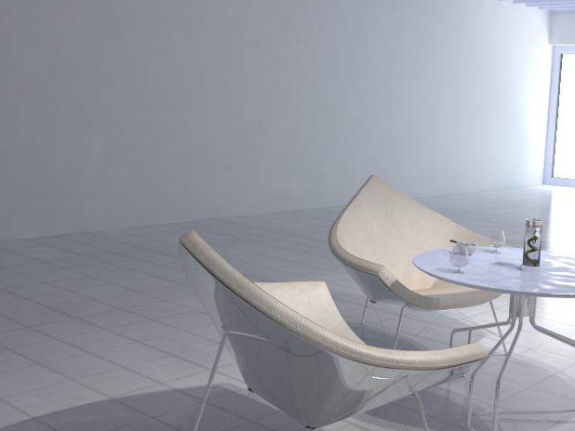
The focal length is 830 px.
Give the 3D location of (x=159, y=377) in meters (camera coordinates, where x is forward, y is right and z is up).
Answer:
(3.30, -0.50, -0.64)

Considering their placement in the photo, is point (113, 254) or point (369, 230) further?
point (113, 254)

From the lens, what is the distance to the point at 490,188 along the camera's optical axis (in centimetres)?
1077

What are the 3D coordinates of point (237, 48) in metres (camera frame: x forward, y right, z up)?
(7.32, -0.44, 1.48)

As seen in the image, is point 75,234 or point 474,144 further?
point 474,144

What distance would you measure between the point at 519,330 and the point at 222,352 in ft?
4.31

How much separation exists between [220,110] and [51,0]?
1796 mm

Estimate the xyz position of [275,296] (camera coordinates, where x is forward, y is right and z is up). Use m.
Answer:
(2.85, -0.04, -0.28)

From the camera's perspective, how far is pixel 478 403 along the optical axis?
10.2 ft

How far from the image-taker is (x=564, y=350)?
381 centimetres

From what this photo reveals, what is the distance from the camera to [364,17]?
8482 millimetres

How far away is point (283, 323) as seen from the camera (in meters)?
2.09

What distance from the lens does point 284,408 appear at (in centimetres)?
235

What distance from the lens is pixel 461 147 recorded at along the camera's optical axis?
10.1 m

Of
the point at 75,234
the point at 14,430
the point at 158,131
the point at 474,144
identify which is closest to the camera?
the point at 14,430

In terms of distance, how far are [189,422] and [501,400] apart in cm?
118

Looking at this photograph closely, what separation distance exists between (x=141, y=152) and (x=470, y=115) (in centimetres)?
493

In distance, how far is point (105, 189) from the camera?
655 cm

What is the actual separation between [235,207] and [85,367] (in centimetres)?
423

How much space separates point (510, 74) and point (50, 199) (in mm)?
6764

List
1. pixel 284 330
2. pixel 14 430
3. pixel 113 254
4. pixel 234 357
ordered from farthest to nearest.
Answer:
pixel 113 254, pixel 14 430, pixel 234 357, pixel 284 330

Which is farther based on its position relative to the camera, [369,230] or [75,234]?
[75,234]

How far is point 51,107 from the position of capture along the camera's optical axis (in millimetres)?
6124
